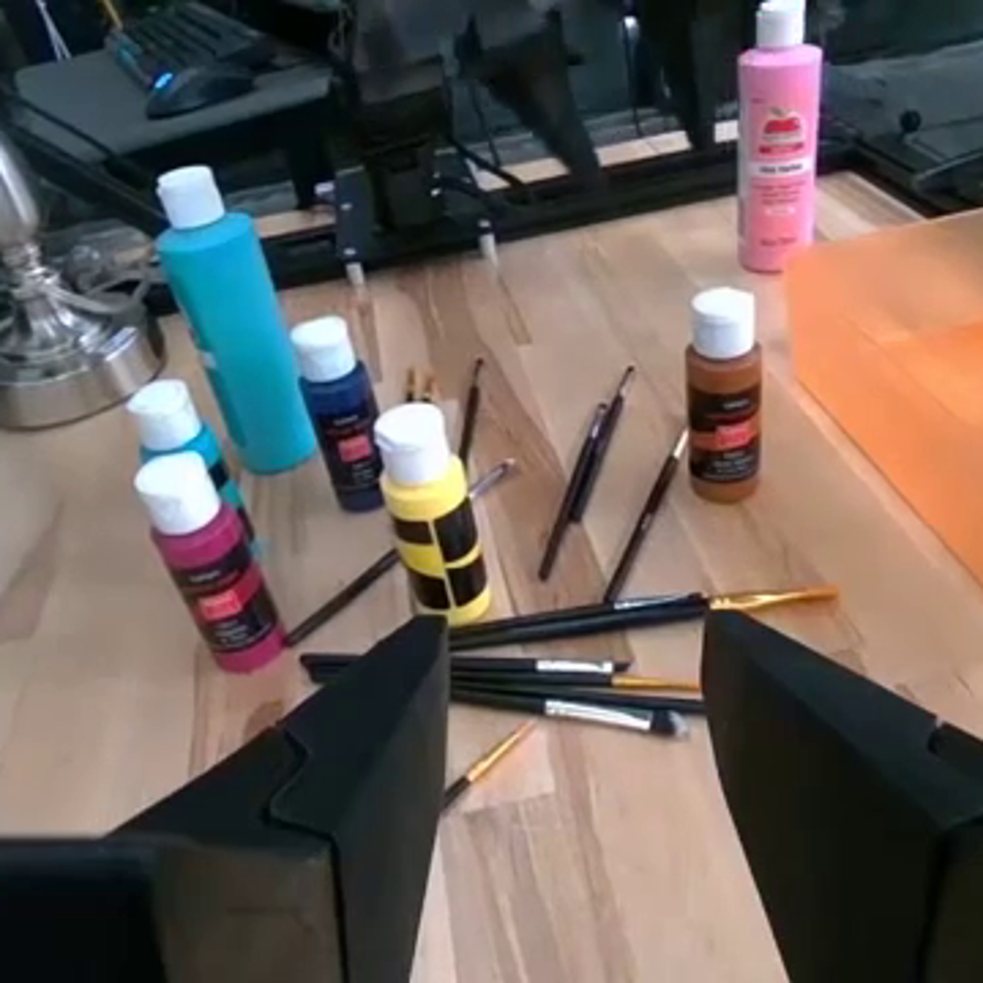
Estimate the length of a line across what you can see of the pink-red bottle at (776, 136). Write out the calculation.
Actual size ~ 4.7 cm
Endpoints: (741, 136), (817, 136)
Size in pixels = 817 - 741 = 76 px
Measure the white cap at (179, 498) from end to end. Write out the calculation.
Actual size ~ 3.0 cm
Endpoints: (161, 458), (194, 530)
Size in pixels = sqrt((194 - 161)**2 + (530 - 458)**2) = 79 px
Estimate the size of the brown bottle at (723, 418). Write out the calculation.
Actual size ~ 10.1 cm
Endpoints: (723, 288), (723, 501)
Size in pixels = 501 - 288 = 213 px
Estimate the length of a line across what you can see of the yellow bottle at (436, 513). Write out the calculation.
Actual size ~ 3.1 cm
Endpoints: (393, 524), (470, 505)
Size in pixels = sqrt((470 - 393)**2 + (524 - 505)**2) = 79 px
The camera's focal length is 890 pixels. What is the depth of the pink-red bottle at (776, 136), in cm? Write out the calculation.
Depth = focal length * actual size / size in pixels = 890 * 4.7 / 76 = 55.0 cm
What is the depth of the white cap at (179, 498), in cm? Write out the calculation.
Depth = focal length * actual size / size in pixels = 890 * 3.0 / 79 = 33.8 cm
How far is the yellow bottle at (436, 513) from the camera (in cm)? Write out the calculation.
Depth = focal length * actual size / size in pixels = 890 * 3.1 / 79 = 34.9 cm
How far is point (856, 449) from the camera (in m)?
0.444
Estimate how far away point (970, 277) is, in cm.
50.0
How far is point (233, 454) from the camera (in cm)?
52.5
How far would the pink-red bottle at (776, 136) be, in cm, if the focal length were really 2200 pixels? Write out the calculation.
Depth = focal length * actual size / size in pixels = 2200 * 4.7 / 76 = 136.1 cm
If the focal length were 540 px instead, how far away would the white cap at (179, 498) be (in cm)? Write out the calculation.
Depth = focal length * actual size / size in pixels = 540 * 3.0 / 79 = 20.5 cm
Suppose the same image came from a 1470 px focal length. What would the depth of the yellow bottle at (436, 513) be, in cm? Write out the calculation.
Depth = focal length * actual size / size in pixels = 1470 * 3.1 / 79 = 57.7 cm
